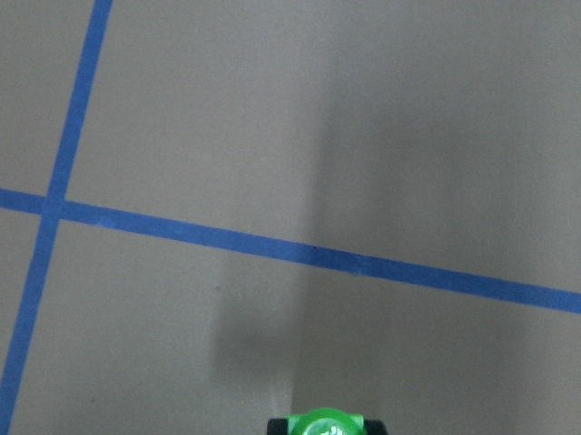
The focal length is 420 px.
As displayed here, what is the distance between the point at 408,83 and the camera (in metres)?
0.22

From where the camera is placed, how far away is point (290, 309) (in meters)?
0.21

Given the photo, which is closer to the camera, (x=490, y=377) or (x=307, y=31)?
(x=490, y=377)

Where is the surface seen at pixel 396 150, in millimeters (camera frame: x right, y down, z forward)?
(55, -34, 221)

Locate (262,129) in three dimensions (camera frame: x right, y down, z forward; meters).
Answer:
(-0.015, -0.046, 0.222)

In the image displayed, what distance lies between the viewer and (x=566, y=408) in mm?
205

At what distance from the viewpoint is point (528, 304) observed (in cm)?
21.1

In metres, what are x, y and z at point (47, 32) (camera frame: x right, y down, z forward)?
(-0.134, -0.101, 0.229)

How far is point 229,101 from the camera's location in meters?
0.22

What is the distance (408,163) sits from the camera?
0.22 meters

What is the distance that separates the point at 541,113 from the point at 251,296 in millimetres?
180

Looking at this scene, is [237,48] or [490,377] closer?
[490,377]

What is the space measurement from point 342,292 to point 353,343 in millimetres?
26

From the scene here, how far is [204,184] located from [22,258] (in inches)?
3.97

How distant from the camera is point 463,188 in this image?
0.716 ft

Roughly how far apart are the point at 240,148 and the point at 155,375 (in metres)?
0.12

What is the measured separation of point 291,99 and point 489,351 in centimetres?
16.3

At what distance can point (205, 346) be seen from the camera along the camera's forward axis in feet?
0.69

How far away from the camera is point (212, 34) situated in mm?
228

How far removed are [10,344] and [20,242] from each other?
0.05m
